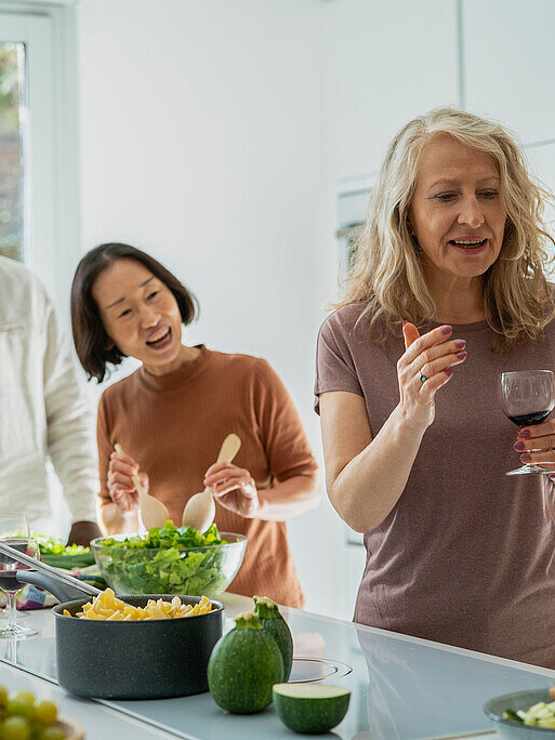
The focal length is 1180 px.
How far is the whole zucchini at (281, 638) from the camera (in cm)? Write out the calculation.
Edge pixels: (254, 596), (290, 677)
Actual span ≈ 11.2 cm
Span in pixels = √((290 − 254)² + (677 − 596)²) = 89 px
Distance from the camera = focal length × actual span / span in pixels = 1180 × 11.2 / 89 = 148.5 cm
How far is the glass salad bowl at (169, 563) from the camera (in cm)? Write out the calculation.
Edge pixels: (92, 548), (244, 555)
Actual span ≈ 25.2 cm
Span in pixels = √((244 − 92)² + (555 − 548)²) = 152 px
Distance from the camera = focal length × actual span / span in pixels = 1180 × 25.2 / 152 = 195.6 cm
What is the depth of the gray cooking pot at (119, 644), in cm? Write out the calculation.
Edge pixels: (17, 578), (222, 613)
Actual span ≈ 26.8 cm
Span in pixels = √((222 − 17)² + (613 − 578)²) = 208 px
Distance from the camera = focal length × actual span / span in pixels = 1180 × 26.8 / 208 = 152.0 cm
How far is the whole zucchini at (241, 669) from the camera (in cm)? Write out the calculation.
Edge pixels: (246, 612), (246, 714)
Actual span ≈ 12.5 cm
Span in pixels = 714 − 612 = 102 px
Distance from the camera = focal length × actual span / span in pixels = 1180 × 12.5 / 102 = 144.6 cm
